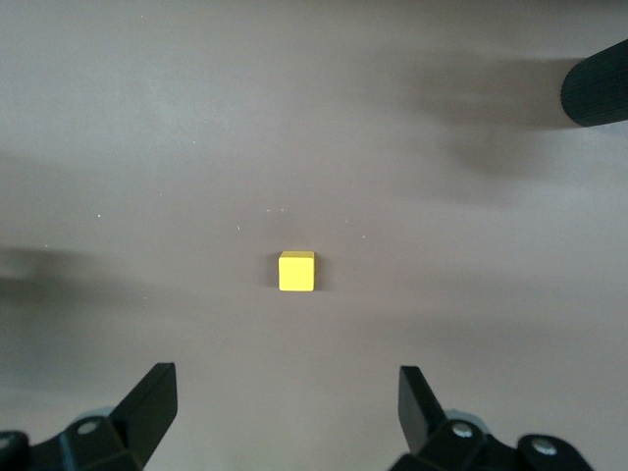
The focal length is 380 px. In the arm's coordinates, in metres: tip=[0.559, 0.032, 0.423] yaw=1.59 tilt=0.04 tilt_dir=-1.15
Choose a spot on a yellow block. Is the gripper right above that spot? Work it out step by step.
Yellow block: pixel (295, 264)
Going straight down, the gripper lands at: (317, 239)
Offset right in the picture ≈ -0.029 m
Offset up in the picture ≈ -0.029 m
Picture right, in the arm's axes = (cos(yaw), sin(yaw)) = (cos(1.59), sin(1.59)) = (-0.019, 1.000)
Picture up, in the arm's axes = (-sin(yaw), cos(yaw)) = (-1.000, -0.019)
Move = offset right · picture right + offset up · picture up = -0.029 · (-0.019, 1.000) + (-0.029) · (-1.000, -0.019) = (0.030, -0.028) m
New position = tip + move = (0.559, 0.032) + (0.030, -0.028) = (0.589, 0.004) m
Distance to move = √(0.030² + (-0.028)²) = 0.041 m
Lined up (within 0.02 m)? 0.041 ≥ 0.02, so no
